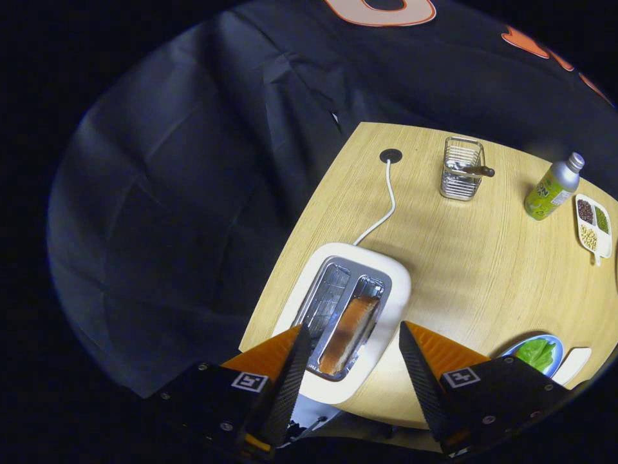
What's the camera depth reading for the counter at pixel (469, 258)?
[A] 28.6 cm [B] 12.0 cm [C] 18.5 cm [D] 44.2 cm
[A] 28.6 cm
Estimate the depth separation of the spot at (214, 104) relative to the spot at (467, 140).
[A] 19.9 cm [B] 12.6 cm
[A] 19.9 cm
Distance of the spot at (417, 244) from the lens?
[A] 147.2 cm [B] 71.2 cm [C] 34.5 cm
[C] 34.5 cm
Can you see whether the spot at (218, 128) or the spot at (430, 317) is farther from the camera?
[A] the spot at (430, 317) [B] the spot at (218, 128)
[B] the spot at (218, 128)
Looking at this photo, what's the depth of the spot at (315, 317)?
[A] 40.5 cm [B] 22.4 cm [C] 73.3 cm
[B] 22.4 cm
